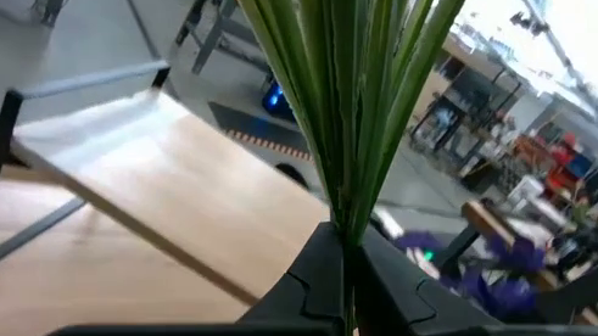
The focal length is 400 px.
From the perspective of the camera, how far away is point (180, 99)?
2905mm

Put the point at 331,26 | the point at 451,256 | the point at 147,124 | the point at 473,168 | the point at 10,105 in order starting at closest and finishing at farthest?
the point at 331,26 < the point at 10,105 < the point at 147,124 < the point at 451,256 < the point at 473,168

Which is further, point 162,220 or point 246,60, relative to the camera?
point 246,60

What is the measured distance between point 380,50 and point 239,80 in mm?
3986

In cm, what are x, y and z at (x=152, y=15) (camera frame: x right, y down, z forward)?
(-148.2, -155.1, 408.4)

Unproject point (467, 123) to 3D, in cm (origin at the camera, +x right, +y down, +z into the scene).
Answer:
(198.6, -52.4, 458.9)

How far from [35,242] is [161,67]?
0.21m

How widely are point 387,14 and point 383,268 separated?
0.05m

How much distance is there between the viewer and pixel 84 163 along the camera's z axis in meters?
0.28

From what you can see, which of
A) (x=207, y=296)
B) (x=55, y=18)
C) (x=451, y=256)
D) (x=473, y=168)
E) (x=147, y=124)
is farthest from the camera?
(x=473, y=168)

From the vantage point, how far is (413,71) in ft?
0.29

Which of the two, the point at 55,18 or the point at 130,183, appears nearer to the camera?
the point at 130,183

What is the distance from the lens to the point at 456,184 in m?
4.81

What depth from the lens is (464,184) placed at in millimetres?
4700

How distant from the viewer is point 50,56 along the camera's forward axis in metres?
2.37

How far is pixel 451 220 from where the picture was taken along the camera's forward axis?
4.05 meters

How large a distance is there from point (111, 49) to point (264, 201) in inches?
118.50

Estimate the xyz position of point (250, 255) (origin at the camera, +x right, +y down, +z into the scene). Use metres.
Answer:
(-0.037, 0.067, 0.303)

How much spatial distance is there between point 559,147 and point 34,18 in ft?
15.36

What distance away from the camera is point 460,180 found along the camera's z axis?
4.71 meters

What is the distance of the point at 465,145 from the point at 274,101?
2449mm

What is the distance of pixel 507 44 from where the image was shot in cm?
420.9

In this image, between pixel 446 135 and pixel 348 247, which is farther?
pixel 446 135
